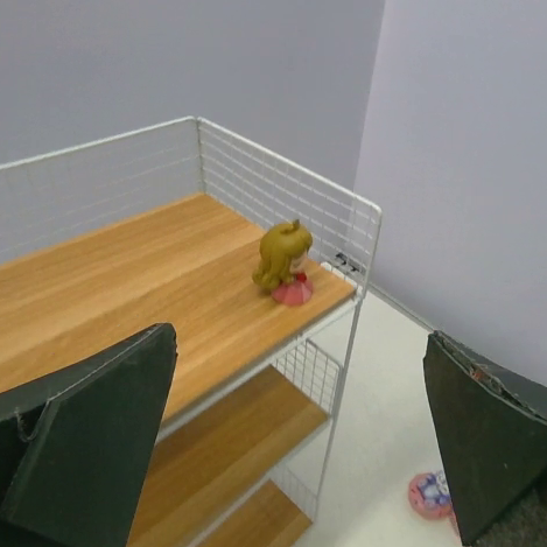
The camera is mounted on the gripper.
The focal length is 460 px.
* **the doll at column 286, row 244 depth value:** 29.0 centimetres
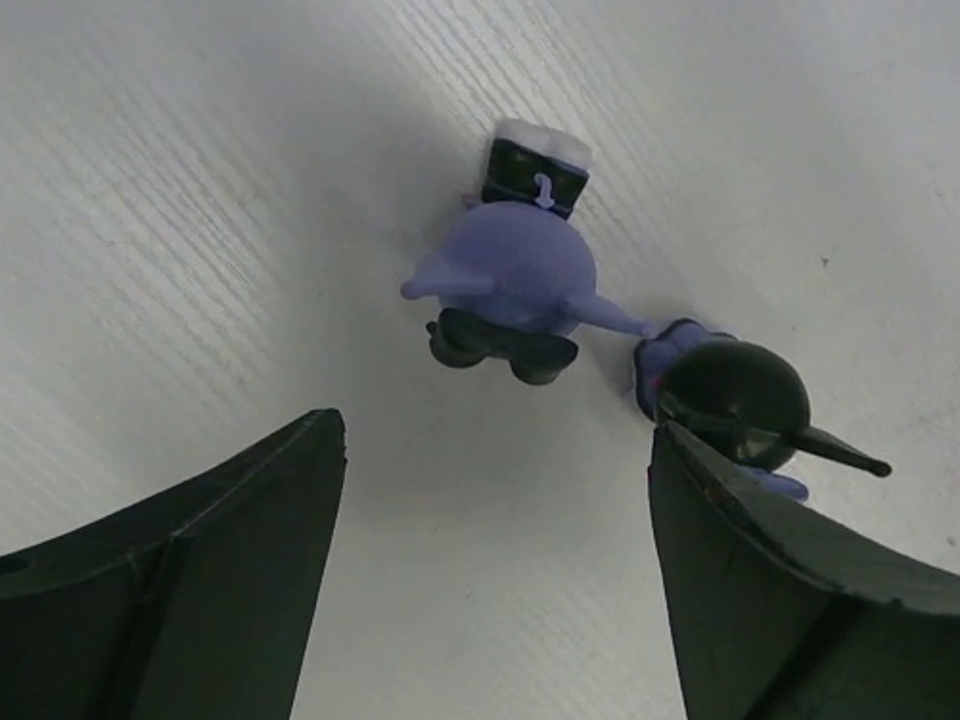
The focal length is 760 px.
* **the dark blue-purple figurine at column 512, row 270 depth value:** 15.3 centimetres
